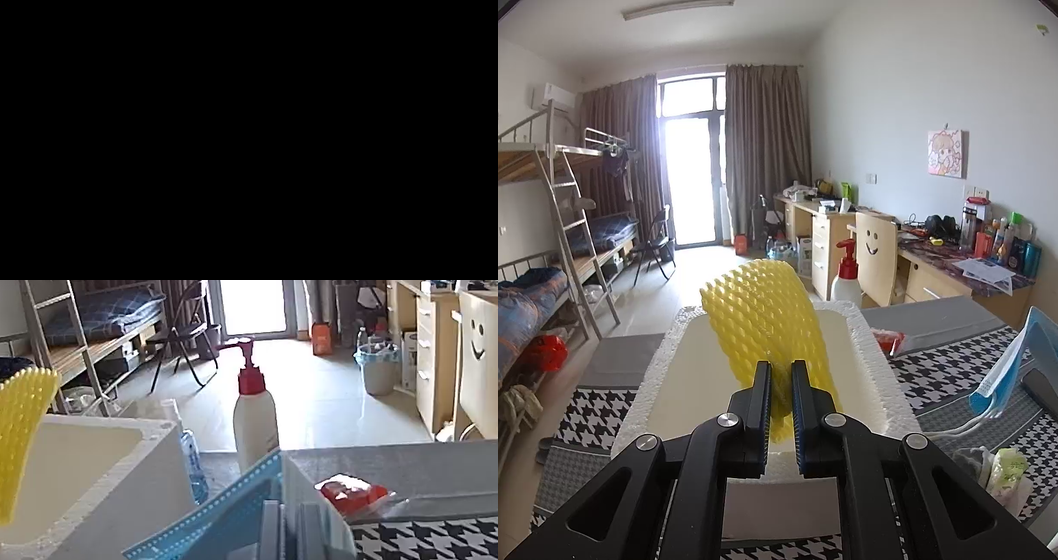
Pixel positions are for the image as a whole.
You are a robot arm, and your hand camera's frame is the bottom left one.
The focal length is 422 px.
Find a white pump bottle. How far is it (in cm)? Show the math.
Location: (256, 412)
Endpoints: (234, 408), (275, 404)
Size in the image = sqrt((275 - 234)^2 + (408 - 404)^2) = 41 px
Real size ≈ 3.9 cm
Distance from the camera = focal length * real size / size in the image = 422 * 3.9 / 41 = 40.1 cm
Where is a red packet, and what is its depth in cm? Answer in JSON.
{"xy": [351, 490], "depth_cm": 44.2}
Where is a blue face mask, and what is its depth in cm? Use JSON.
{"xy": [206, 536], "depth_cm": 15.1}
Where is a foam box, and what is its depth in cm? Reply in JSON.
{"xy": [81, 543], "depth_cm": 20.4}
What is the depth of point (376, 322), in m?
3.101
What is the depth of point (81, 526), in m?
0.204
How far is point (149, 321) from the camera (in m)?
3.357
